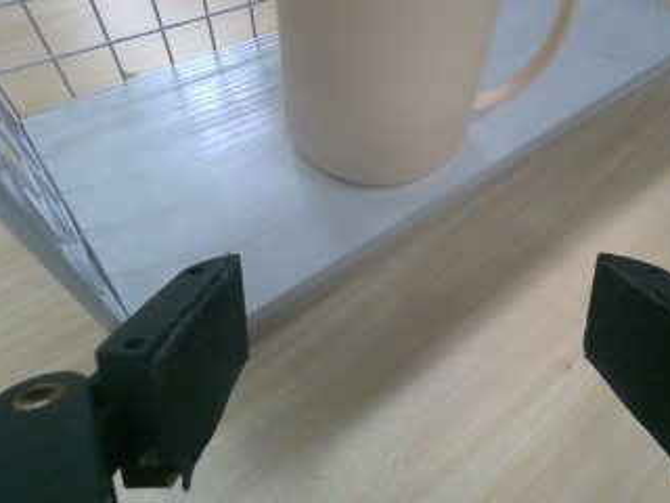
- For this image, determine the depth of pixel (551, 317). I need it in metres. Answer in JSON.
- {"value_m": 0.180}
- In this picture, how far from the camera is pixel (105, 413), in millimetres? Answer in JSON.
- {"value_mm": 66}
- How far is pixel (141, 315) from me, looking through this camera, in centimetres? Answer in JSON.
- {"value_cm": 7.6}
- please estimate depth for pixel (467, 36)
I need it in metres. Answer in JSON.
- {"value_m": 0.148}
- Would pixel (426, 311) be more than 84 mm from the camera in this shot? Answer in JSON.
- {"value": true}
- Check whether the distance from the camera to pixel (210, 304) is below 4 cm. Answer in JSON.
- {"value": false}
